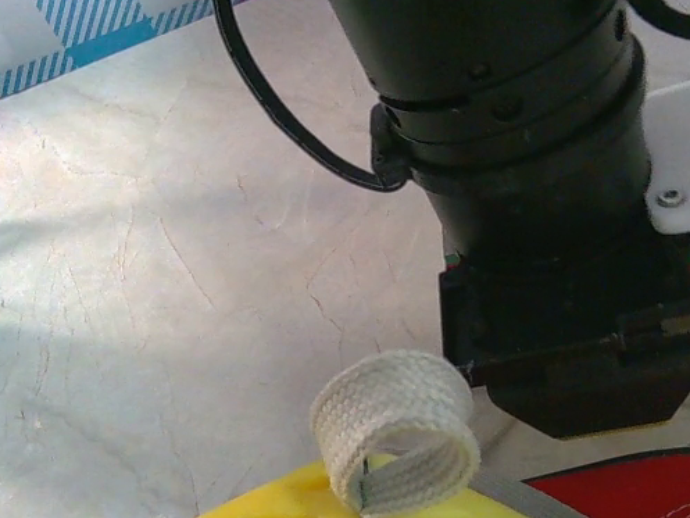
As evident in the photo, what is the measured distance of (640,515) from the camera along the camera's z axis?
6.19 inches

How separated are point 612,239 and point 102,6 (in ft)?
1.822

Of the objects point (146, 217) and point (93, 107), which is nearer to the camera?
point (146, 217)

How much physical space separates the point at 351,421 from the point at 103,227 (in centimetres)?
32.6

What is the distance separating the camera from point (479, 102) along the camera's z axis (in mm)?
108

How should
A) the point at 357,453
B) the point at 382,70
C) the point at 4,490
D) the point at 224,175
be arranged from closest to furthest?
1. the point at 357,453
2. the point at 382,70
3. the point at 4,490
4. the point at 224,175

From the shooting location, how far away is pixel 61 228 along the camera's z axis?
1.169 feet

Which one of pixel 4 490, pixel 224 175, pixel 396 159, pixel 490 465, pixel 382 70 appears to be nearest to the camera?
pixel 382 70

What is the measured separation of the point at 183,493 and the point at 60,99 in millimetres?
373

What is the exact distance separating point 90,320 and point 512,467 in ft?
0.756

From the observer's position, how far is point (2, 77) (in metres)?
0.555

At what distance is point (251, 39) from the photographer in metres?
0.455

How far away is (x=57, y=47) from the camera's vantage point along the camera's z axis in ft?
1.806

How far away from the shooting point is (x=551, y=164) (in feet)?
0.382

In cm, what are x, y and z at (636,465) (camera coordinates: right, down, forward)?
(9.3, 6.6, 17.0)

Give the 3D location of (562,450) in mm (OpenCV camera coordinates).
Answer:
(83, 73, 204)

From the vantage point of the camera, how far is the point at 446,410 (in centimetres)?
6.1

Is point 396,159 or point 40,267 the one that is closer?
point 396,159

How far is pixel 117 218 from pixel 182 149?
0.067 meters

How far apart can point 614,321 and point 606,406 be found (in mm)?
43

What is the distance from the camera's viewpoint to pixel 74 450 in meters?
0.252

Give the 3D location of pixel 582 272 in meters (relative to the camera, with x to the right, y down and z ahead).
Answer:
(0.061, 0.004, 0.139)
